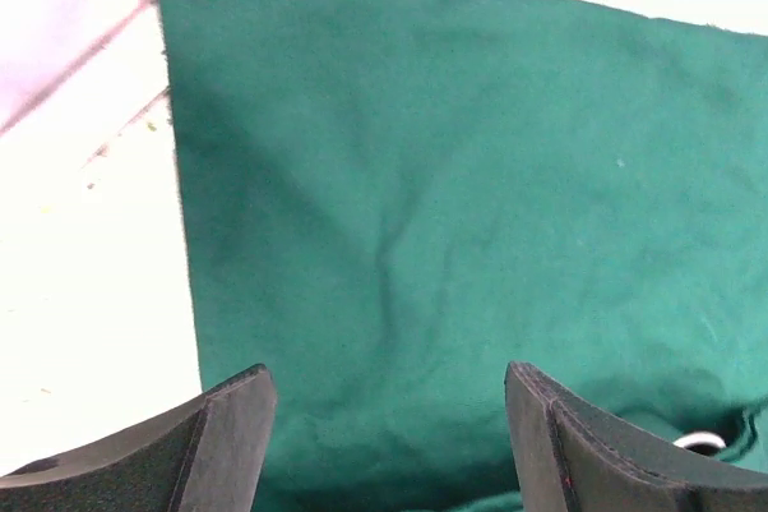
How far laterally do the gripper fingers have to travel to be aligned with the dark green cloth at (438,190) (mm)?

For the dark green cloth: 19 millimeters right.

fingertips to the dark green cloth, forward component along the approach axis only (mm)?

92 millimeters along the approach axis.

